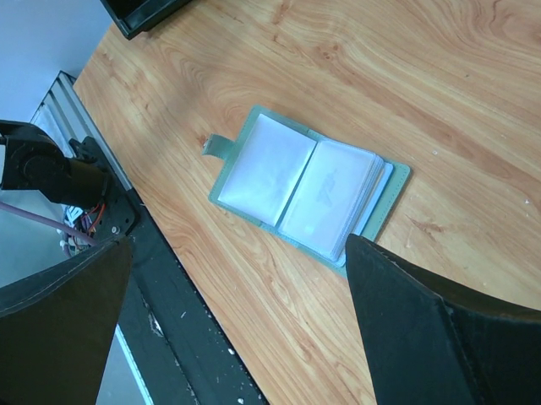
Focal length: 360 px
In this image, the depth of point (x=492, y=18) is roughly 30 centimeters.
Point (x=107, y=260) sits 12 centimeters from the camera.
In camera coordinates, point (x=315, y=288) has a depth of 32 centimeters.
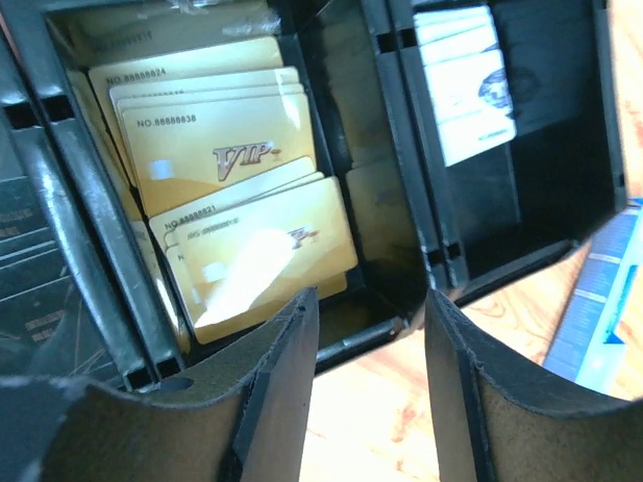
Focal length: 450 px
In this image, the depth of point (x=42, y=372) is roughly 22 centimeters.
Point (x=196, y=214) sits 23 centimeters from the camera.
In camera coordinates, point (x=243, y=409) has a depth of 6 centimeters.
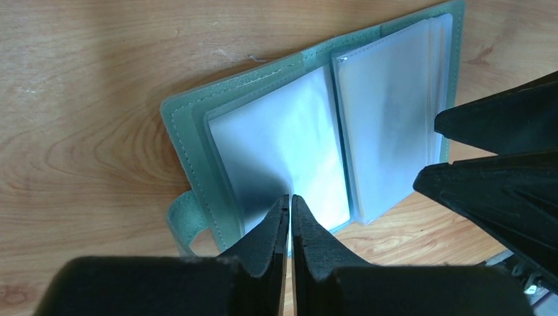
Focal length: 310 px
In this image, the depth of point (x=91, y=126) is roughly 11 centimeters.
Point (x=390, y=261) sits 22 centimeters from the camera.
In camera coordinates, point (x=367, y=114) has a depth of 14 centimeters.
